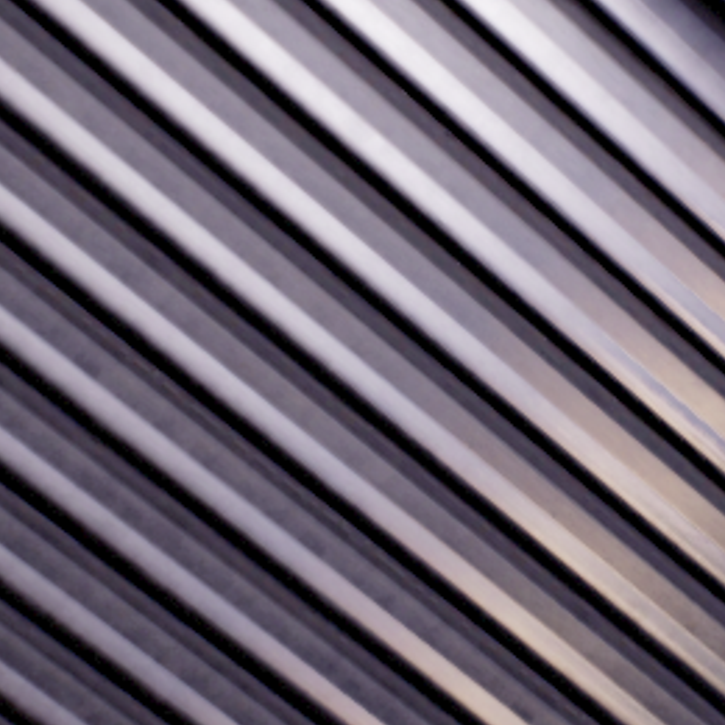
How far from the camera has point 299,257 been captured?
4.45ft

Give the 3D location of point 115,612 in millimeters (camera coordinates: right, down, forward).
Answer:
(-349, 367, 1450)

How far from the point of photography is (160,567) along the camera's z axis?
1.44m

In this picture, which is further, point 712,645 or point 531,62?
point 712,645

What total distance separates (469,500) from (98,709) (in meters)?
0.64

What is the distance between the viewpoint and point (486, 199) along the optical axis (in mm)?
1319

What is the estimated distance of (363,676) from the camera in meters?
1.43

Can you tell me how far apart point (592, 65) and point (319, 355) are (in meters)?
0.60

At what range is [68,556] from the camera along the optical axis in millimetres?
1445

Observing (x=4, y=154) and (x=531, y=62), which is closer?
(x=531, y=62)

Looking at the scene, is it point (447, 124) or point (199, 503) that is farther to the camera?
point (199, 503)

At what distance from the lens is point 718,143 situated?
1.27 metres

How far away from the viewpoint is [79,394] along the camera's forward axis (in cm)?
141

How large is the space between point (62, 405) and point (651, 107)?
979 millimetres

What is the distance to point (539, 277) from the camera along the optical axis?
1.33 m

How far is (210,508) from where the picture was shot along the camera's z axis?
1.42 metres

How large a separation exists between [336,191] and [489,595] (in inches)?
26.1

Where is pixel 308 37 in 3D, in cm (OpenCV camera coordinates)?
(-7, -48, 132)

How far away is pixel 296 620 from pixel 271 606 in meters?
0.04

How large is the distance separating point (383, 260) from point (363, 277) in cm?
4

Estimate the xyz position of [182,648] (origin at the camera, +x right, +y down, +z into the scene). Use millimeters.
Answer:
(-253, 426, 1448)
